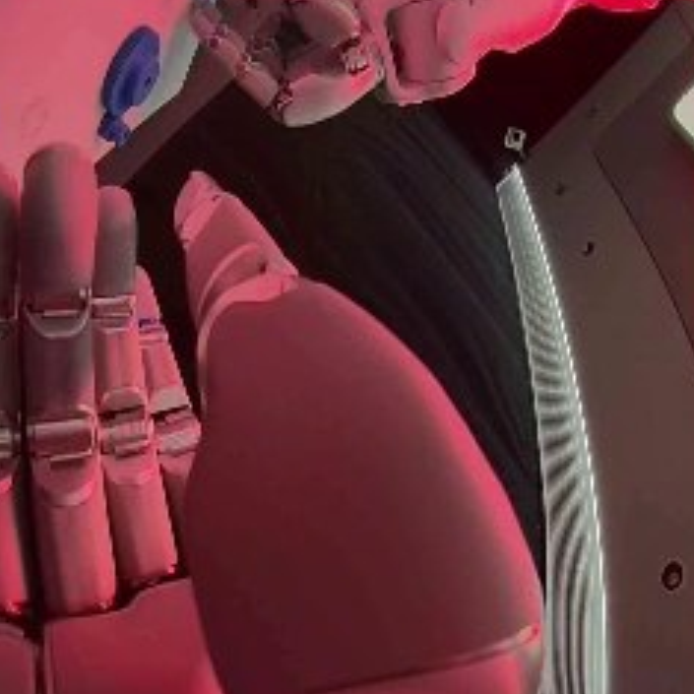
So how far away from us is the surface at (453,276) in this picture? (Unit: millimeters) 2082
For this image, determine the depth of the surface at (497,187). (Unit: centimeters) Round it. 363
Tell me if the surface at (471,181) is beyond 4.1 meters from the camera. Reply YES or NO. NO
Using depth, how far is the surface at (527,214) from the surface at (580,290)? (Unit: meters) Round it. 0.94
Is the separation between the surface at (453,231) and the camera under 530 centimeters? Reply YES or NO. YES
